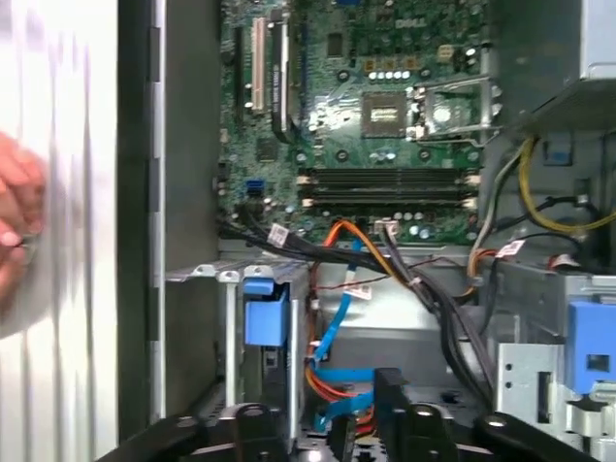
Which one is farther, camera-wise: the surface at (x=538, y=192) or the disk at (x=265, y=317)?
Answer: Of the surface at (x=538, y=192) and the disk at (x=265, y=317), the more distant from the viewpoint is the surface at (x=538, y=192).
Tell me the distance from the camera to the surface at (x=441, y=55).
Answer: The depth of the surface at (x=441, y=55) is 34.2 centimeters.
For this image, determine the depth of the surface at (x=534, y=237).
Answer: The z-distance from the camera to the surface at (x=534, y=237) is 34.6 centimeters.
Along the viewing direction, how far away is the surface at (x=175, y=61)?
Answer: In camera coordinates, the surface at (x=175, y=61) has a depth of 26.3 centimeters.
